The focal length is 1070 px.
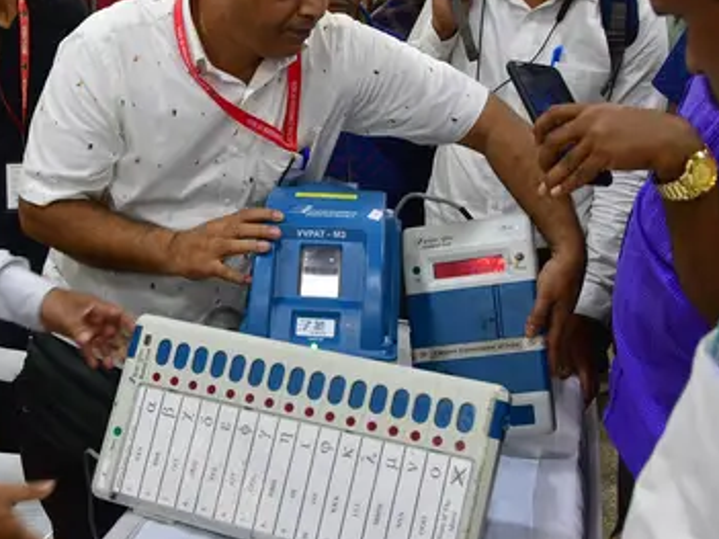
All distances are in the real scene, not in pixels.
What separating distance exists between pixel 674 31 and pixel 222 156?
72cm

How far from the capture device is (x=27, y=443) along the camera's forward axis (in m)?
1.54

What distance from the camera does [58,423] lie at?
59.0 inches

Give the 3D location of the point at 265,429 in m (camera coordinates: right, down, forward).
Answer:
(-0.10, 0.18, 1.19)

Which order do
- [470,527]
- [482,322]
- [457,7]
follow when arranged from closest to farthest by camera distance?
[470,527] < [482,322] < [457,7]

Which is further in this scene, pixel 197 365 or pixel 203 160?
pixel 203 160

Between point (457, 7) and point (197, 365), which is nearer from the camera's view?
point (197, 365)

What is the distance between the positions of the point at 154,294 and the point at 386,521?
1.98 ft

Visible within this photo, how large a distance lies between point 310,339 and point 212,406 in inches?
6.5

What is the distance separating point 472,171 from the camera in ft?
7.22

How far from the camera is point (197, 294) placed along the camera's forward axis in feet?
5.21

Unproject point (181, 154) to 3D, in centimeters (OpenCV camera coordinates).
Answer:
(-26, -17, 157)

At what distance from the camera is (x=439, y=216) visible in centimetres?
215

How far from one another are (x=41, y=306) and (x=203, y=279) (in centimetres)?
24

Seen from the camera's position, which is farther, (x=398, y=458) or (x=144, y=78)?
(x=144, y=78)

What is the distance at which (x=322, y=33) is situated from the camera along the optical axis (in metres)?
1.70

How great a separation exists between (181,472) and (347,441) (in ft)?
0.66

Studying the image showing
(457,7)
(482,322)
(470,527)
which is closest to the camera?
(470,527)

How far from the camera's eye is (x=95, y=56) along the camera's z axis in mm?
1541

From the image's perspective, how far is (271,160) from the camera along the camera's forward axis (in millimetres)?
1620

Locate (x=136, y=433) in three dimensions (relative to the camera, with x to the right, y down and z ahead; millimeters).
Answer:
(-258, 189, 1230)

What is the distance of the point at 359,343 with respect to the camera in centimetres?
130

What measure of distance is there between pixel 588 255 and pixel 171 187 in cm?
66
